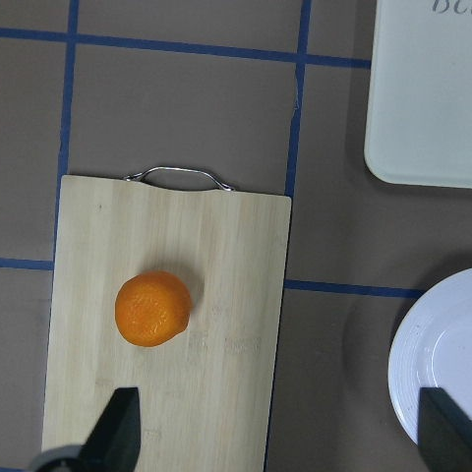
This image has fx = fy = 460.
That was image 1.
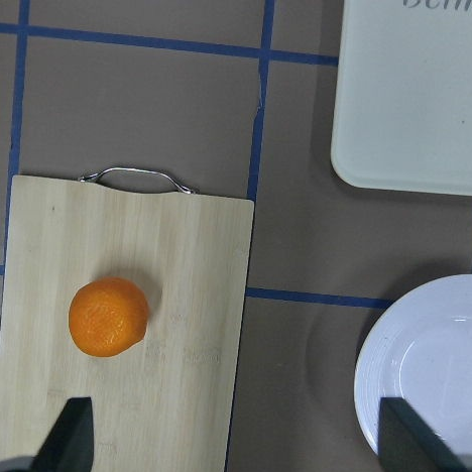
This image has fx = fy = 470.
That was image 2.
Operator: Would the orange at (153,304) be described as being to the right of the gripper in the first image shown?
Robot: No
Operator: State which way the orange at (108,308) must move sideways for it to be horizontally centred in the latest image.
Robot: right
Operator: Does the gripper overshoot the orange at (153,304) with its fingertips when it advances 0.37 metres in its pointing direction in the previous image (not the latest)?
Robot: Yes
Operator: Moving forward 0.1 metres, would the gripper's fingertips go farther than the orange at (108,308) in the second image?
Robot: No
